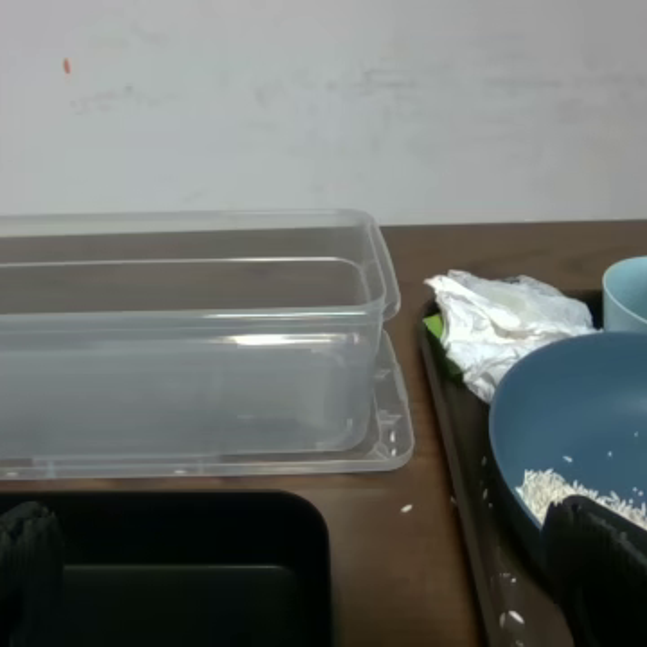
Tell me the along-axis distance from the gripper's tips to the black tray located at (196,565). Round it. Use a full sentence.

The axial distance from the jaws to the black tray located at (196,565) is 12 centimetres.

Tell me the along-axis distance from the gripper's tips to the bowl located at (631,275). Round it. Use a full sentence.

The axial distance from the jaws to the bowl located at (631,275) is 31 centimetres.

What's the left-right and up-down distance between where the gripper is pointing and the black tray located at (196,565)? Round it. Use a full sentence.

To line the gripper up with the black tray located at (196,565), it should move 5 centimetres to the left and 15 centimetres down.

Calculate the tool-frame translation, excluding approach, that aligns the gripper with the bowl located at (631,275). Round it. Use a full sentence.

The alignment correction needed for the bowl located at (631,275) in the end effector's frame is 23 centimetres to the right and 7 centimetres down.

